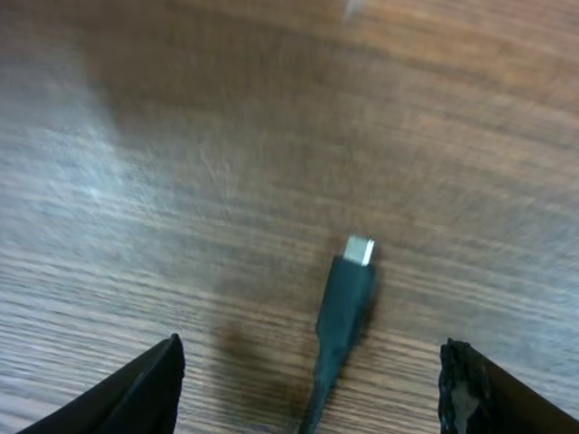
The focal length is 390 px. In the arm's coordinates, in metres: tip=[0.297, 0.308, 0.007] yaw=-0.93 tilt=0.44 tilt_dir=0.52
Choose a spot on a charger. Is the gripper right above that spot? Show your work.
Charger: pixel (343, 316)
Going straight down, the gripper lands at: (311, 339)
Error right in the image ≈ 0.009 m
Error up in the image ≈ 0.007 m
Image right, in the arm's axes = (cos(yaw), sin(yaw)) = (cos(-0.93), sin(-0.93)) = (0.598, -0.802)
Image up, in the arm's axes = (-sin(yaw), cos(yaw)) = (0.802, 0.598)
Move = error right × image right + error up × image up = 0.009 × (0.598, -0.802) + 0.007 × (0.802, 0.598) = (0.011, -0.003) m
New position = tip + move = (0.297, 0.308) + (0.011, -0.003) = (0.308, 0.305) m
Length of the move = √(0.011² + (-0.003)²) = 0.011 m
Lined up (within 0.02 m)? 0.011 < 0.02, so yes
